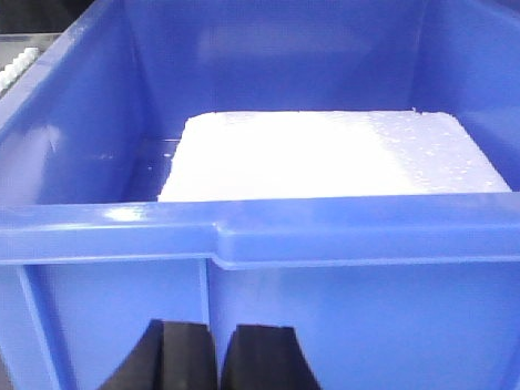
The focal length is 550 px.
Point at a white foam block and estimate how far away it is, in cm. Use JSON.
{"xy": [329, 155], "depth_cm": 43.1}
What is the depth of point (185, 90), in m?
0.610
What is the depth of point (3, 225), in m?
0.183
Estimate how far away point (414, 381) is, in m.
0.244
